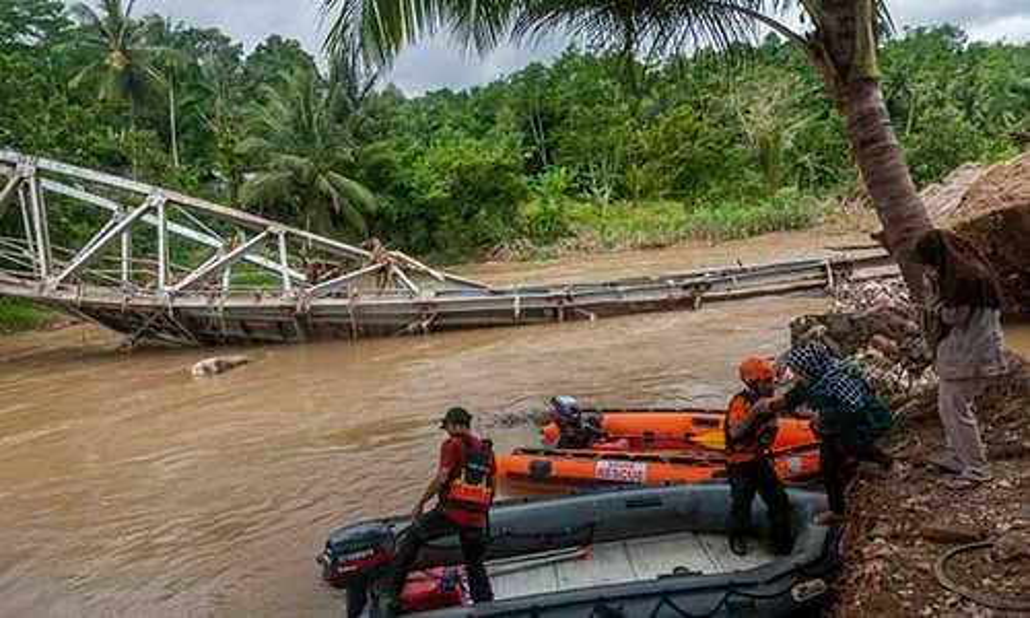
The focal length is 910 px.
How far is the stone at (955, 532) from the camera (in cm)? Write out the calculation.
Opposite edges: (917, 532), (984, 532)
Physical size ≈ 28.7 cm
Size in the image = 984 - 917 = 67 px
Depth = focal length · physical size / size in the image = 910 · 28.7 / 67 = 389.8 cm
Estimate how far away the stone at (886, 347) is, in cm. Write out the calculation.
Opposite edges: (870, 338), (899, 354)
Physical size ≈ 31.0 cm
Size in the image = √((899 - 870)² + (354 - 338)²) = 33 px
Depth = focal length · physical size / size in the image = 910 · 31.0 / 33 = 854.8 cm
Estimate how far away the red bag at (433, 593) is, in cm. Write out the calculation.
Opposite edges: (400, 599), (467, 589)
Physical size ≈ 35.8 cm
Size in the image = √((467 - 400)² + (599 - 589)²) = 68 px
Depth = focal length · physical size / size in the image = 910 · 35.8 / 68 = 479.1 cm
